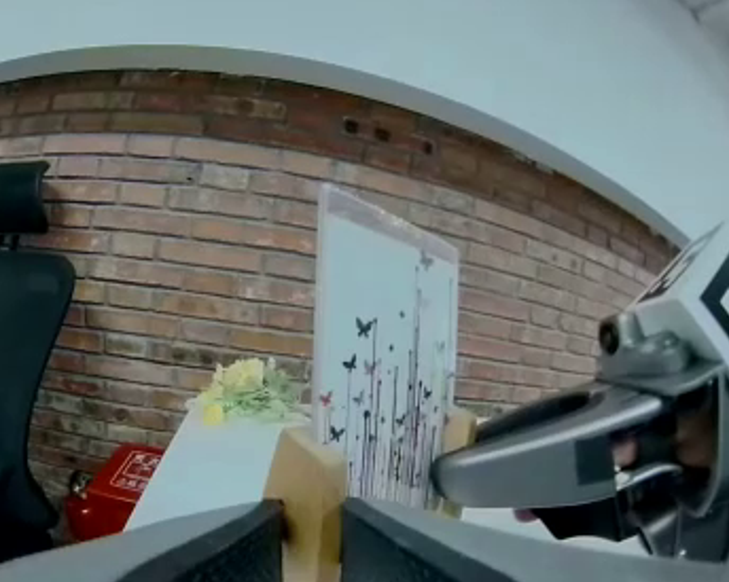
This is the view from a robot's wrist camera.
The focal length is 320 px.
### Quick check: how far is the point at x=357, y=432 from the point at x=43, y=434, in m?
approximately 0.980 m

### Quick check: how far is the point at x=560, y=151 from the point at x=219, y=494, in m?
approximately 0.980 m

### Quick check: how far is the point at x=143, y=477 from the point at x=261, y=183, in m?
approximately 0.694 m

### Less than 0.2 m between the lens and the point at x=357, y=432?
yes

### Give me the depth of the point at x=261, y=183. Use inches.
approximately 26.9 in

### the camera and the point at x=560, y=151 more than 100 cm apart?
no

